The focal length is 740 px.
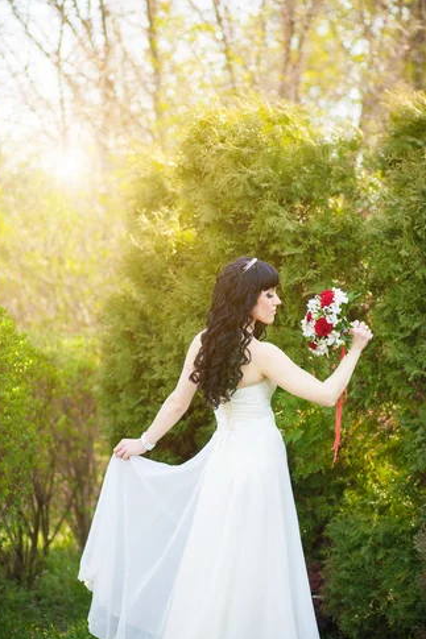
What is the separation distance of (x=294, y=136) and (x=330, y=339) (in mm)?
2104

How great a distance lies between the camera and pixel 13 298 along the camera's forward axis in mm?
10987

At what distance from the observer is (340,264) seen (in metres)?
5.30

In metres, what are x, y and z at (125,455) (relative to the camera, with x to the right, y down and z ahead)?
(-0.52, 0.82, 4.43)

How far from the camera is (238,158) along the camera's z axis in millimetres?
5508

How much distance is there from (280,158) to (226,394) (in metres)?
2.11

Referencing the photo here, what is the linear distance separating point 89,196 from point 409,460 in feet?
24.5

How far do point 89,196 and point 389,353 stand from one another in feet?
23.7

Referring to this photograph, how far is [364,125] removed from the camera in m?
10.4

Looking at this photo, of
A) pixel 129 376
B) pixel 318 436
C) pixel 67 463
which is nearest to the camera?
pixel 318 436

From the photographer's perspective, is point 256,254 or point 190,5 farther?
point 190,5

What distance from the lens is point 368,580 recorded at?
15.5 ft

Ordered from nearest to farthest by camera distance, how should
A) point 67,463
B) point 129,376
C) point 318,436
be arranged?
1. point 318,436
2. point 129,376
3. point 67,463

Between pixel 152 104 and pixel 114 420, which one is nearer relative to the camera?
pixel 114 420

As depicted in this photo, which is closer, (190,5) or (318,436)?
(318,436)

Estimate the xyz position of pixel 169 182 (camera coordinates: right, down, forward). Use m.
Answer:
(-0.38, -1.18, 6.44)

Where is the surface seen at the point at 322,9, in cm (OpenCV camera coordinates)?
(147, -416, 1006)

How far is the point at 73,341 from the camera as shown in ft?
25.1

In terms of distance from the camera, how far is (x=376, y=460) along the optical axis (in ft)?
17.5

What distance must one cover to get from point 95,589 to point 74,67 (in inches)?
274

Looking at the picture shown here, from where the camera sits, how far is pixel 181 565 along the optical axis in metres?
4.15

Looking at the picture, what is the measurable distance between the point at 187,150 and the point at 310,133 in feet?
3.08

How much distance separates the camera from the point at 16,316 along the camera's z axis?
10814 mm
